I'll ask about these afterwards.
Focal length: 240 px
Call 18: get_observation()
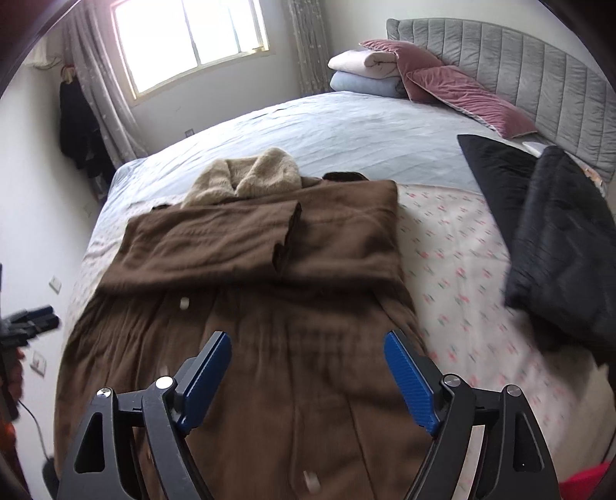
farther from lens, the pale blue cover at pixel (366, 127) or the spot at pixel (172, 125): The spot at pixel (172, 125)
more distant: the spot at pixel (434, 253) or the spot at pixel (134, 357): The spot at pixel (434, 253)
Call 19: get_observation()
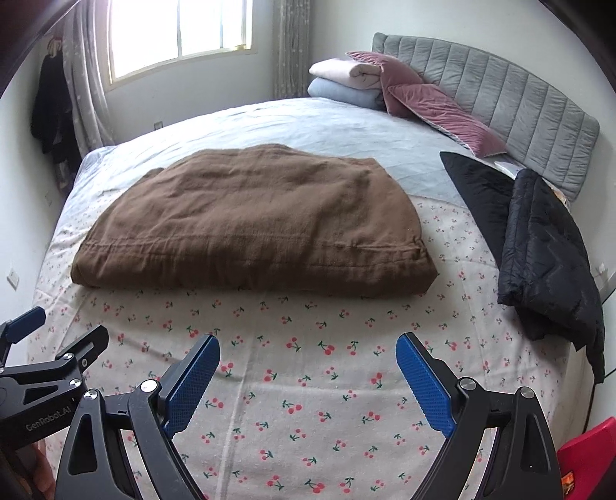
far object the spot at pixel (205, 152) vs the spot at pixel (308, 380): The spot at pixel (205, 152)
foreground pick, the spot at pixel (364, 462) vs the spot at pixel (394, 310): The spot at pixel (364, 462)
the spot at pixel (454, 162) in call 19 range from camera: 54.2 cm
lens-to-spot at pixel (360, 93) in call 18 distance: 116.5 cm
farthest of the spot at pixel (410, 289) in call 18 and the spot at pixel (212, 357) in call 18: The spot at pixel (410, 289) in call 18
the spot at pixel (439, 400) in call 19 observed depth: 7.5 cm
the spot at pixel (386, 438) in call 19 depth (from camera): 17.4 cm
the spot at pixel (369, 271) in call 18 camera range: 25.9 cm
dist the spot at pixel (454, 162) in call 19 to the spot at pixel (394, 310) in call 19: 54.7 cm
